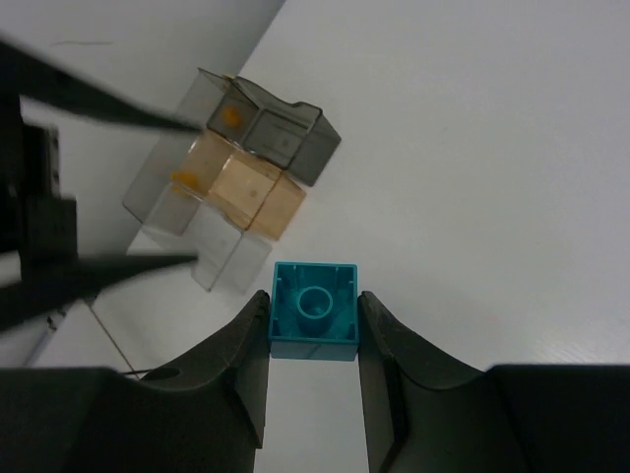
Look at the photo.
pixel 380,234 z-depth - 42.5 cm
pixel 348,95 depth from viewpoint - 49.4 cm
depth reading for pixel 434,218 - 40.2 cm
pixel 205,111 compared to pixel 542,84, nearer - Pixel 542,84
